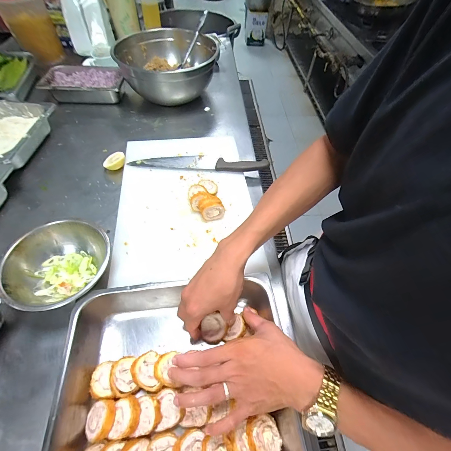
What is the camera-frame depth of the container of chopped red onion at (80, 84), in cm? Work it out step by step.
Edge pixels: (37, 83), (122, 85)
Real span across the line of sight ~ 28.8 cm
Span in pixels = sqrt((122 - 37)**2 + (85 - 83)**2) = 85 px
Focal length ~ 240 px
Distance = focal length * real span / span in pixels = 240 * 28.8 / 85 = 81.3 cm
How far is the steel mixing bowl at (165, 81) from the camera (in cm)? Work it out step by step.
Edge pixels: (110, 54), (219, 54)
Real span across the line of sight ~ 36.7 cm
Span in pixels = 219 - 110 = 109 px
Distance = focal length * real span / span in pixels = 240 * 36.7 / 109 = 80.8 cm
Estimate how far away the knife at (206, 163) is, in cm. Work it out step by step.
Edge pixels: (129, 162), (269, 166)
Real span across the line of sight ~ 36.9 cm
Span in pixels = sqrt((269 - 129)**2 + (166 - 162)**2) = 140 px
Distance = focal length * real span / span in pixels = 240 * 36.9 / 140 = 63.3 cm
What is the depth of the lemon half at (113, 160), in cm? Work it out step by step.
Edge pixels: (103, 162), (124, 162)
Real span across the line of sight ~ 5.7 cm
Span in pixels = 124 - 103 = 21 px
Distance = focal length * real span / span in pixels = 240 * 5.7 / 21 = 65.1 cm
